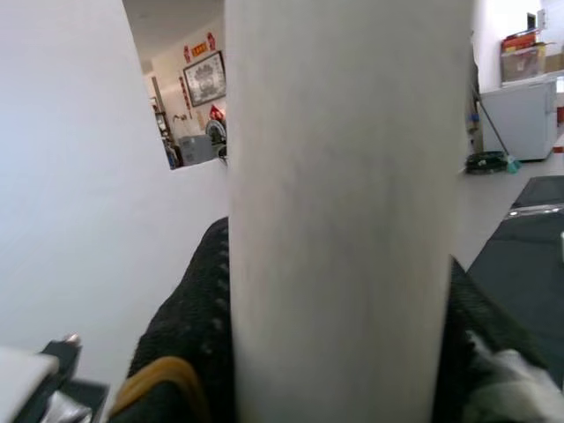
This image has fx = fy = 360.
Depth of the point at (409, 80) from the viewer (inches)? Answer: Around 2.4 inches
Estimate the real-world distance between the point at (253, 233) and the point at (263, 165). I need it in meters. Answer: Around 0.011 meters
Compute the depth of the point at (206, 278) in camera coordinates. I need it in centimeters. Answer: Around 6.2 centimeters
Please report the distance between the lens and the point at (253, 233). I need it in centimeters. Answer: Around 5.6 centimeters
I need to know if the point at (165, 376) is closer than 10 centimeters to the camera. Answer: Yes
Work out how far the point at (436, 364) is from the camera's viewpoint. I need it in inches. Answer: Around 2.4 inches
